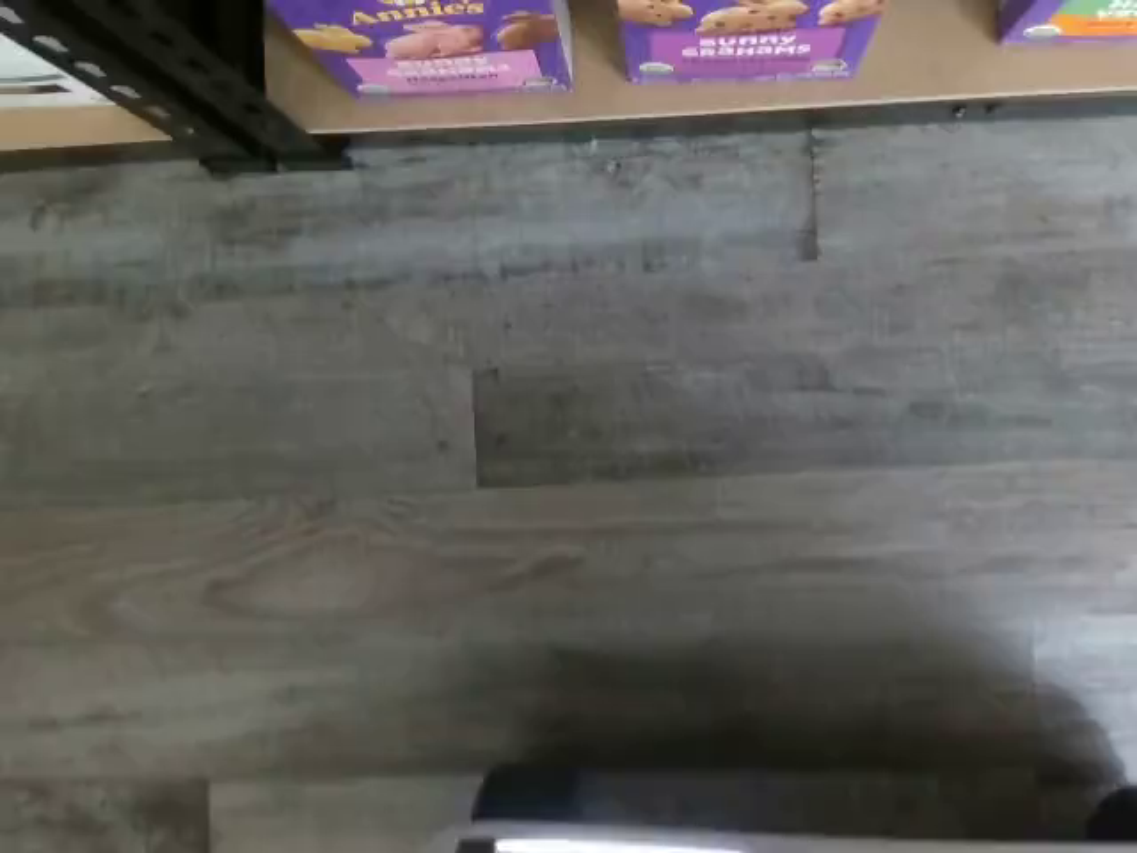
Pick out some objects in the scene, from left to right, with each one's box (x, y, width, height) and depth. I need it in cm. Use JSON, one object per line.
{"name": "black metal shelf frame", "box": [0, 0, 348, 172], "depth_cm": 56.7}
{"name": "purple snack box", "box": [270, 0, 302, 96], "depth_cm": 57.8}
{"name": "purple snack box", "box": [618, 0, 267, 84], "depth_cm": 59.6}

